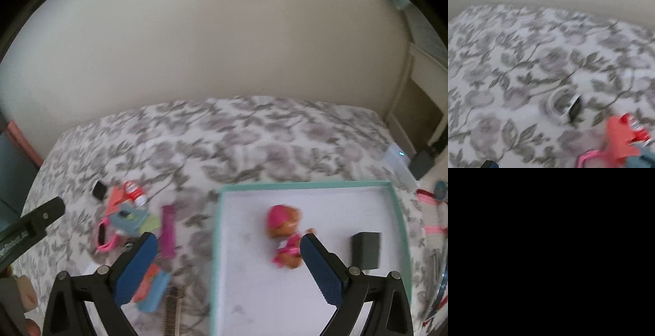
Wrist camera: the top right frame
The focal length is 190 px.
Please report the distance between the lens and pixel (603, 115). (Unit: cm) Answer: Its depth is about 27.3 centimeters.
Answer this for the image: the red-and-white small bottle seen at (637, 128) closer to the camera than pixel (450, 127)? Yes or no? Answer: yes
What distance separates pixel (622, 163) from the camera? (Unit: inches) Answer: It's 7.5 inches away.
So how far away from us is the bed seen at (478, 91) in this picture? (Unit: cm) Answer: Approximately 34.7 centimeters.
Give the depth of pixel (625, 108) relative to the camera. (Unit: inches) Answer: It's 10.7 inches away.
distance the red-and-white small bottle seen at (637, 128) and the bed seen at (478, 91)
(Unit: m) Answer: Best guess: 0.293 meters.
